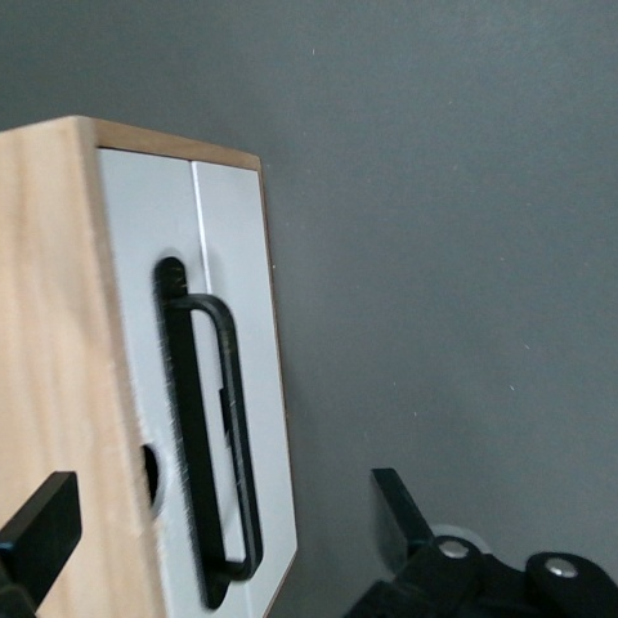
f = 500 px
What's the left-right and up-down distance between where the gripper is pointing and the handle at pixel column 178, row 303?

3.1 centimeters left, 6.0 centimeters up

How far in front of the tool tip does the handle sit along the gripper's pointing direction, ignoring sideways offset?

10.0 centimeters

